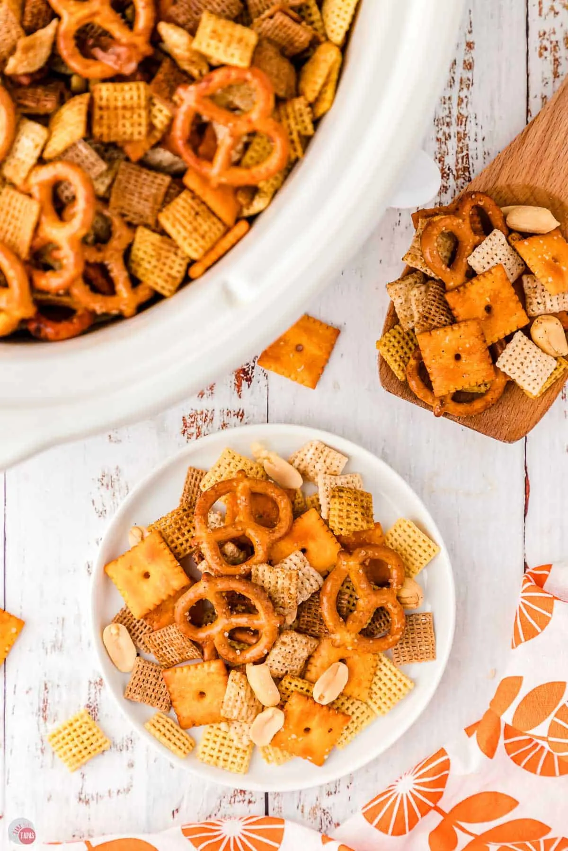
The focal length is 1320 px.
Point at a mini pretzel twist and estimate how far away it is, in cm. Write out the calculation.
Location: (60, 226)
Edge pixels: (59, 291), (62, 160)
Span in pixels = sqrt((62 - 59)^2 + (291 - 160)^2) = 131 px
Actual span: about 4.1 cm
Depth = focal length * actual span / span in pixels = 1320 * 4.1 / 131 = 41.3 cm
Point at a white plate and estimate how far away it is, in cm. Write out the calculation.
Location: (385, 511)
Edge pixels: (168, 463), (395, 739)
Span in pixels = sqrt((395 - 168)^2 + (739 - 463)^2) = 357 px
Actual span: about 15.8 cm
Depth = focal length * actual span / span in pixels = 1320 * 15.8 / 357 = 58.4 cm
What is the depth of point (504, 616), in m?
0.597
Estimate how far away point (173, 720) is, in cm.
58.5
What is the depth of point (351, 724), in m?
0.582
